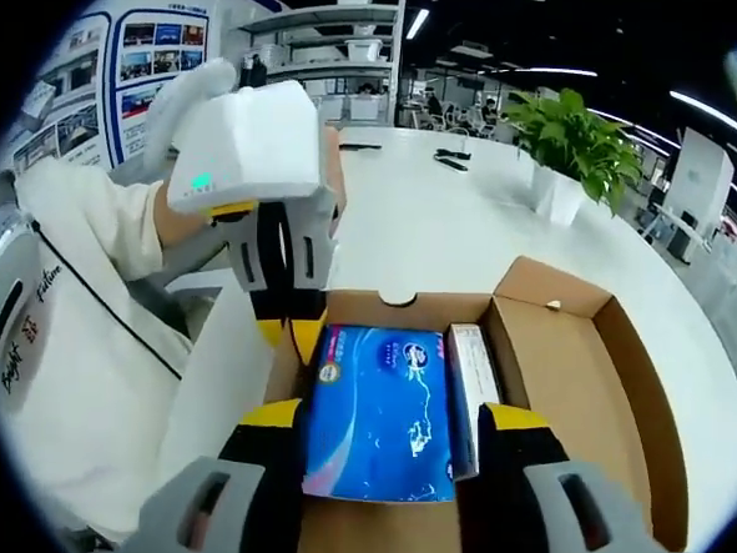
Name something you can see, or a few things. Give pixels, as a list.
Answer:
- shoe box (612,357)

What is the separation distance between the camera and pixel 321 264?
6.41 inches

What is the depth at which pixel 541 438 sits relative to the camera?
0.063 meters

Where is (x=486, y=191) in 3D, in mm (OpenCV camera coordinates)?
(313, -230, 627)

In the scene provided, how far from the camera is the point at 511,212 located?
53.5 centimetres

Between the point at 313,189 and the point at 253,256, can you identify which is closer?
the point at 313,189

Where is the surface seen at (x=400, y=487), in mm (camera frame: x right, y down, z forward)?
(17, 123, 116)

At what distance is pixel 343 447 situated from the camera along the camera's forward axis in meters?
0.136

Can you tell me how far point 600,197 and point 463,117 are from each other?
16.125 ft

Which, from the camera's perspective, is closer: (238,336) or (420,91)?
(238,336)

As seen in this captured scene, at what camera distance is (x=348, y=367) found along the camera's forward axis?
18.0 centimetres

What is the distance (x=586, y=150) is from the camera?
1.186 ft

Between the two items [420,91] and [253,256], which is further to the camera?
[420,91]

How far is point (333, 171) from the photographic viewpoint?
0.487 ft

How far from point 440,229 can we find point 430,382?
0.334 meters

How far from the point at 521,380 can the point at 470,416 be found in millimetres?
40

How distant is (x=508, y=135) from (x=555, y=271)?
209.06 inches

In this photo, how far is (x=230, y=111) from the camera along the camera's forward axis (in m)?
0.079
